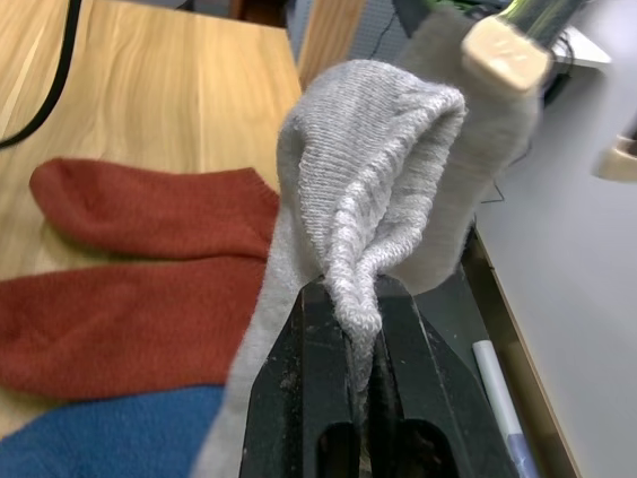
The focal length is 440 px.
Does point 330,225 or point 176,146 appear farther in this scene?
point 176,146

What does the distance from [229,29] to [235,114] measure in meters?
0.183

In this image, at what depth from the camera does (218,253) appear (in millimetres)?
310

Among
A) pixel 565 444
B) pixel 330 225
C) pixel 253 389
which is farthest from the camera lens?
pixel 565 444

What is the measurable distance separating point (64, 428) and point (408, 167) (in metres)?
0.217

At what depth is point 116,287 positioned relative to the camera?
26.9 cm

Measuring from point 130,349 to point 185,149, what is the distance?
192mm

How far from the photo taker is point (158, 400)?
0.782ft

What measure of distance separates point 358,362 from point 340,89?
64 mm

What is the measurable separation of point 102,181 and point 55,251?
58 mm

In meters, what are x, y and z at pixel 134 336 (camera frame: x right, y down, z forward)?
(-0.107, 0.056, 0.254)

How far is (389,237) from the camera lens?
8.9 centimetres

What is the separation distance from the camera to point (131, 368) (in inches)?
9.47

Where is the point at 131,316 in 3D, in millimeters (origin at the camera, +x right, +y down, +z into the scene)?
(-112, 46, 261)

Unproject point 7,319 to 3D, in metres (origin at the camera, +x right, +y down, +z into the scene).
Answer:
(-0.167, 0.043, 0.230)

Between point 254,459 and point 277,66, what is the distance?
1.677ft

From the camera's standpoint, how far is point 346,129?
0.097 metres

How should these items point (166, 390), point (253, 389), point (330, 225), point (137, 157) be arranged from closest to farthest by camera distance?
point (253, 389) → point (330, 225) → point (166, 390) → point (137, 157)

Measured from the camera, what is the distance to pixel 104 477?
209 mm

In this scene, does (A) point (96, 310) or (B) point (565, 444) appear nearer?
(A) point (96, 310)

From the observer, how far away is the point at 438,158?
0.319ft

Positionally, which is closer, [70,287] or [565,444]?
[70,287]

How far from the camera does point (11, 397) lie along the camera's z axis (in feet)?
0.728
